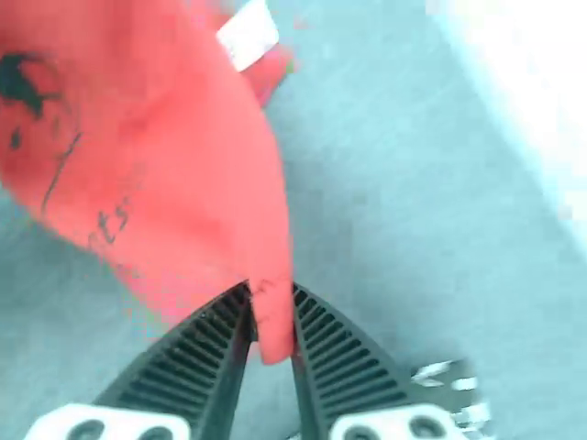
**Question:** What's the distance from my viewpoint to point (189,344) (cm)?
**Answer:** 9.6cm.

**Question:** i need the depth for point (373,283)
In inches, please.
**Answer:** 14.5in.

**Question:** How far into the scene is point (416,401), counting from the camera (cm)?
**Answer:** 8.2cm.

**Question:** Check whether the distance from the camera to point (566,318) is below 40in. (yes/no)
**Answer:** Yes.

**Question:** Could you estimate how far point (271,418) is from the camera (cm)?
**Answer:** 32.2cm.

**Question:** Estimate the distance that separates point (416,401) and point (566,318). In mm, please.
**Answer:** 459mm.

